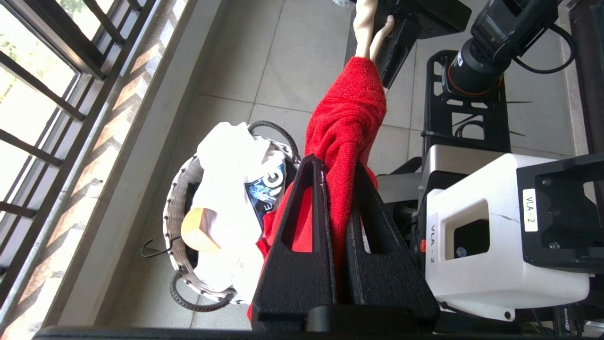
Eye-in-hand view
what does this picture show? a black gripper is holding a red cloth above a tiled floor, with a basket of clothes nearby and robot equipment on the right.
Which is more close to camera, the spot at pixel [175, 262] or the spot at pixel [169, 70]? Closer: the spot at pixel [175, 262]
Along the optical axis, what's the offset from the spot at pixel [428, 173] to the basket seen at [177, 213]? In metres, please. Looks like 0.181 meters.
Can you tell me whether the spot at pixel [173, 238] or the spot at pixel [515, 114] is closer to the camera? The spot at pixel [173, 238] is closest.
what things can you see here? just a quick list red cloth, black gripper, laundry basket, clothes, robot parts, barred window, tiled floor
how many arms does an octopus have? an octopus has eight arms.
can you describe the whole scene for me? a black gripper holds a bunched-up red cloth in the middle of the view. on the left there's a basket with white and patterned fabric in it, next to a window with dark bars. black and white robot equipment fills the right side, and the floor is grey tile.
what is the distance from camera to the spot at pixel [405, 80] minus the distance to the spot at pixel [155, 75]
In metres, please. by 0.247 meters
